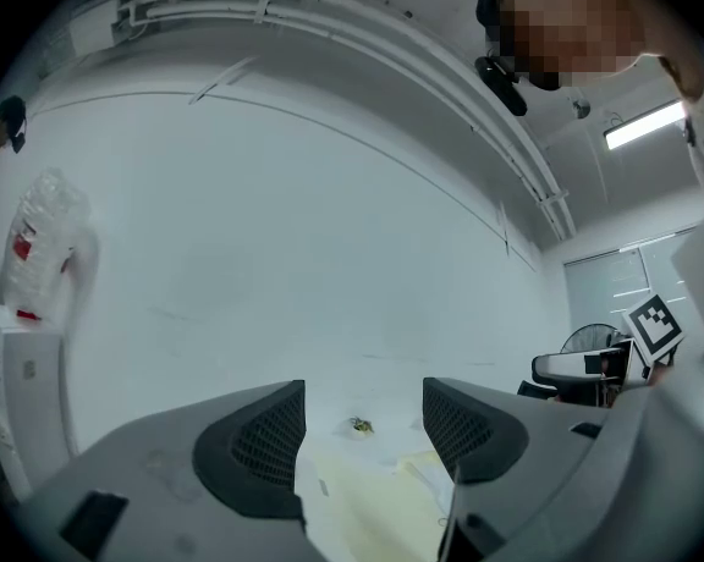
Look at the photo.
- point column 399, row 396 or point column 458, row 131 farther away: point column 458, row 131
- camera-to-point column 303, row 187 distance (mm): 720
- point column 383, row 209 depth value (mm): 854
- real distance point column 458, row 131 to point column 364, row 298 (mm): 1998
